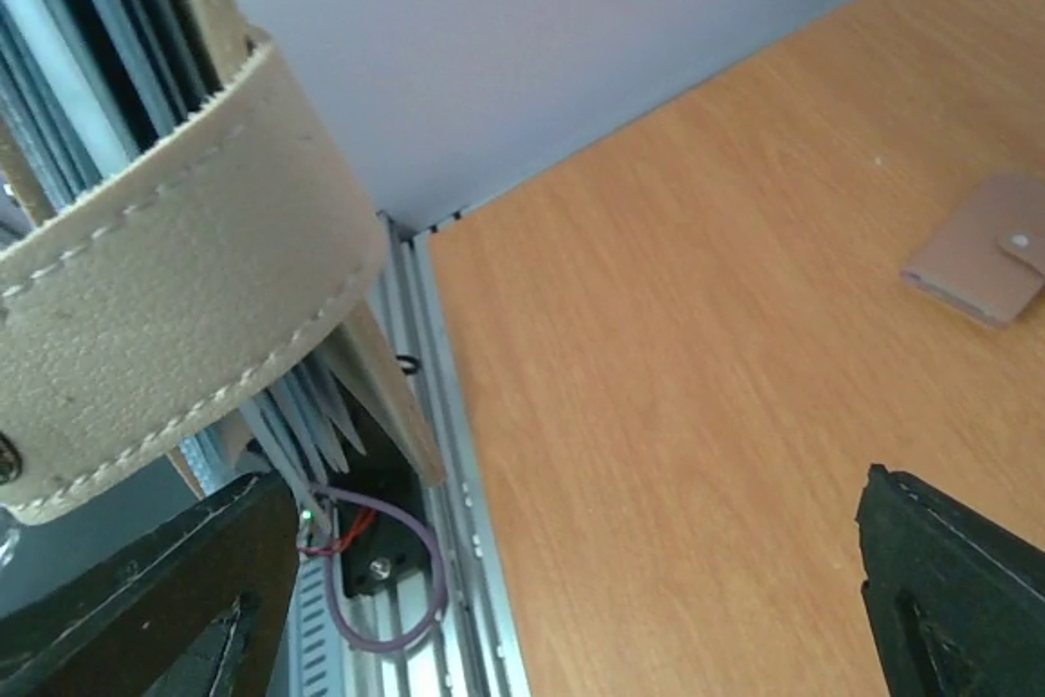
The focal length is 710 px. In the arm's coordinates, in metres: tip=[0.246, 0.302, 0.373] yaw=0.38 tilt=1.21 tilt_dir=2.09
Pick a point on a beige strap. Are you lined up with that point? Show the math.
Beige strap: at (172, 309)
Spot straight below the gripper: below the image
Error right in the image: about -0.016 m
Error up in the image: about -0.002 m
Image right, in the arm's axes = (cos(yaw), sin(yaw)) = (cos(0.38), sin(0.38)) = (0.929, 0.371)
Image up, in the arm's axes = (-sin(yaw), cos(yaw)) = (-0.371, 0.929)
Move = error right * image right + error up * image up = -0.016 * (0.929, 0.371) + (-0.002) * (-0.371, 0.929) = (-0.014, -0.008) m
New position = tip + move = (0.246, 0.302) + (-0.014, -0.008) = (0.232, 0.294) m
Length of the move = sqrt((-0.014)^2 + (-0.008)^2) = 0.016 m
Lined up (within 0.02 m)? 0.016 < 0.02, so yes
